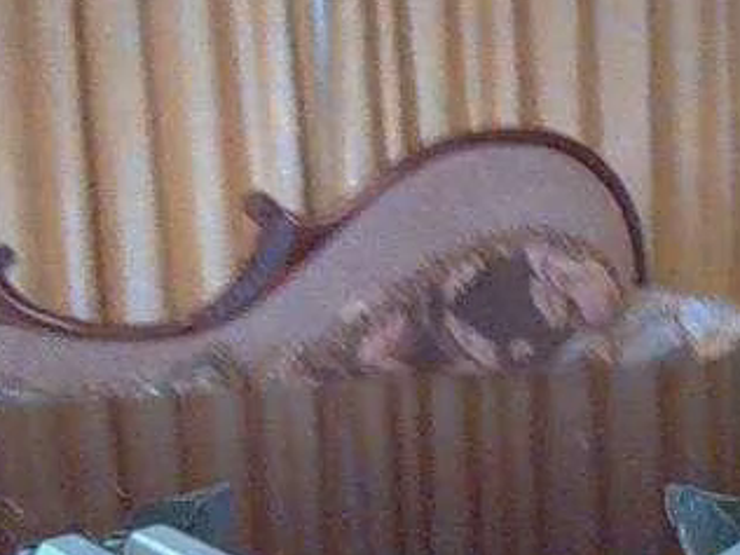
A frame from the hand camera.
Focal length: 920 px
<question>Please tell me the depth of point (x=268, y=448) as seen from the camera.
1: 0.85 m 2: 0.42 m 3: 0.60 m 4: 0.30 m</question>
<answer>3</answer>
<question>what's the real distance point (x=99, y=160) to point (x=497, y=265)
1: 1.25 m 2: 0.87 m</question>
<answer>1</answer>
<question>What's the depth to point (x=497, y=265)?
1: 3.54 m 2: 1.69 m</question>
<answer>2</answer>
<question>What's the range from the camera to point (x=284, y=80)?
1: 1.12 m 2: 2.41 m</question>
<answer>2</answer>
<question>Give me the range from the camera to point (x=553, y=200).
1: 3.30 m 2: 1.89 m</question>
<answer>2</answer>
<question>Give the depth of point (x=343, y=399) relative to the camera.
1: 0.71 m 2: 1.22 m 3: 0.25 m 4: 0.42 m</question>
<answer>1</answer>
